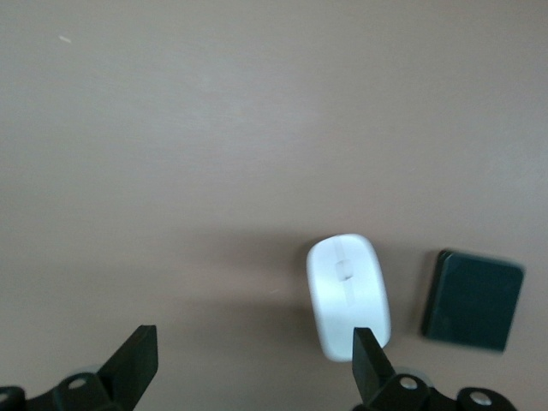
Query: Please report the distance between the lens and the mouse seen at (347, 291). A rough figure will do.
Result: Approximately 28 cm.
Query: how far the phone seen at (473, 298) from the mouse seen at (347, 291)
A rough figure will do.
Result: Approximately 12 cm.
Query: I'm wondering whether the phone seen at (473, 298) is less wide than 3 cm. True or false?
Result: False.
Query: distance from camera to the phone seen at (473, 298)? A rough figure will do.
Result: Approximately 29 cm.
